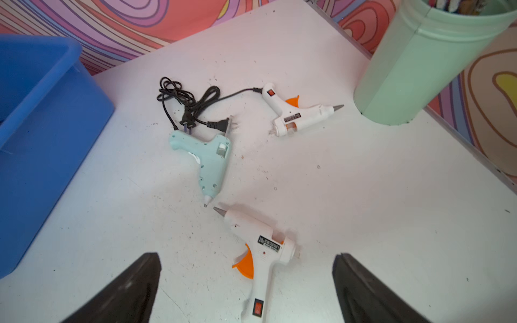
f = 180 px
### When adding a border on one side to centre the green cup at <414, 73>, which side is left without a border, left or right?
Left

### If this photo were rotated a quarter turn counterclockwise, would the green cup at <414, 73> end up above or below the small mint glue gun at <212, 162>?
Above

